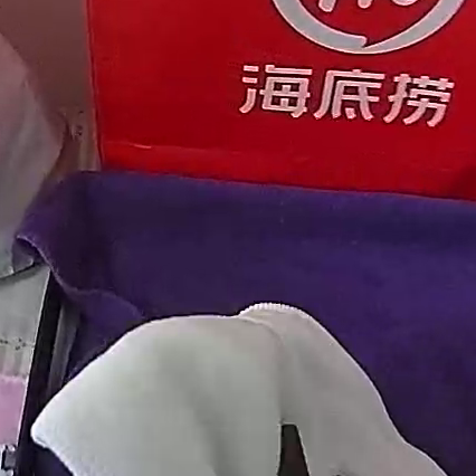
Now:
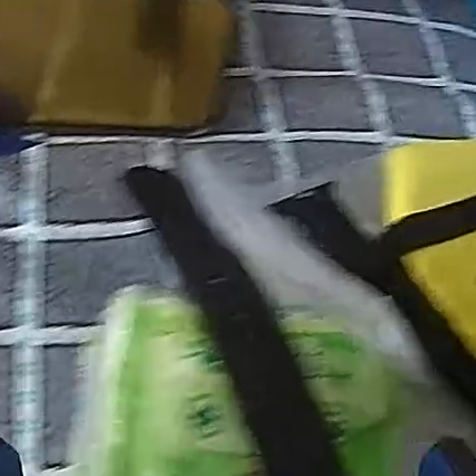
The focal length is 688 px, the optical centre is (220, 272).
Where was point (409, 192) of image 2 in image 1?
out of view
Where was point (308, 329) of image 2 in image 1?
out of view
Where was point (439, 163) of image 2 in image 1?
out of view
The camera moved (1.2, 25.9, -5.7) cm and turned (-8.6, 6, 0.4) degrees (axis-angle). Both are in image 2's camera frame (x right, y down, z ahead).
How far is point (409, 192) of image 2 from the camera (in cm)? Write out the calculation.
Match in image 1: out of view, so can't triangulate
Estimated depth ≈ 19.9 cm
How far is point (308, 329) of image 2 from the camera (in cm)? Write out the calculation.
Match in image 1: out of view, so can't triangulate
Estimated depth ≈ 16.2 cm
